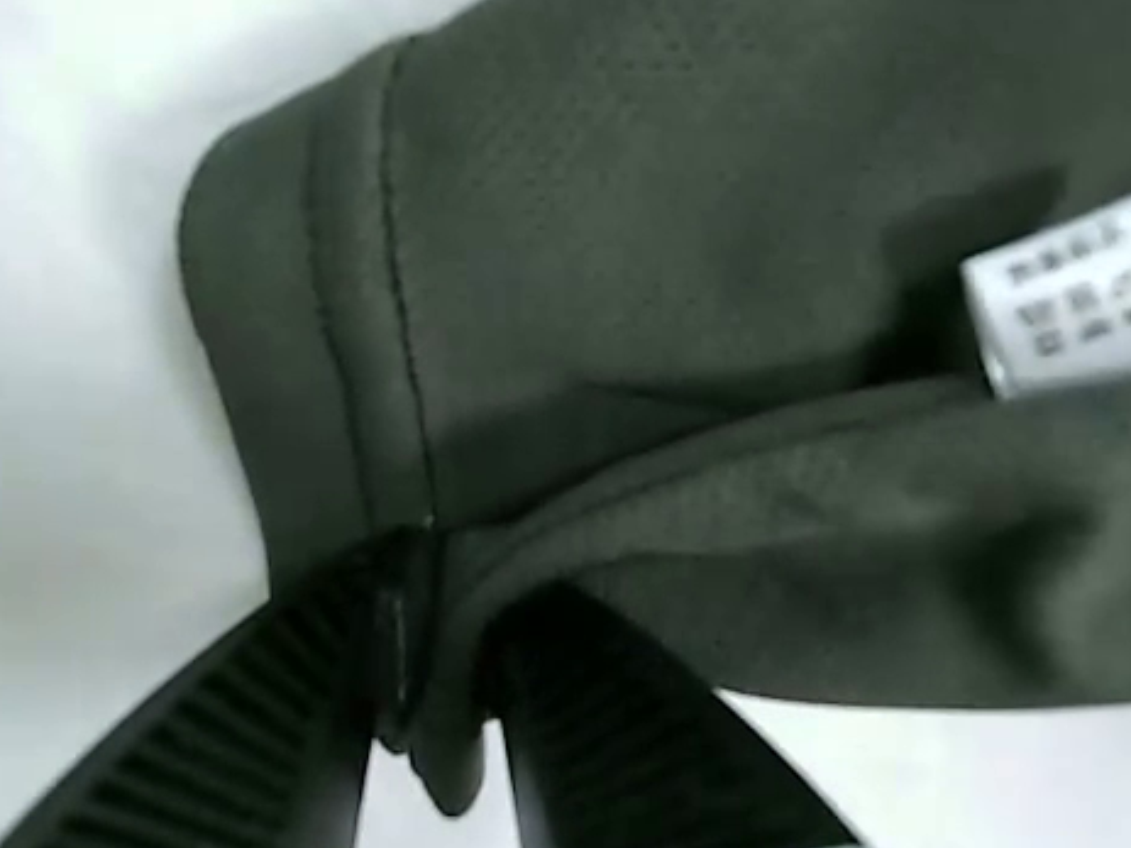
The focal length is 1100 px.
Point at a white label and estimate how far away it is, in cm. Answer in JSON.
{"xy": [1085, 296], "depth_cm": 10.3}
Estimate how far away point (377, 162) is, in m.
0.102
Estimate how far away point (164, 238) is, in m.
0.111
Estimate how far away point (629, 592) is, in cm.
12.5
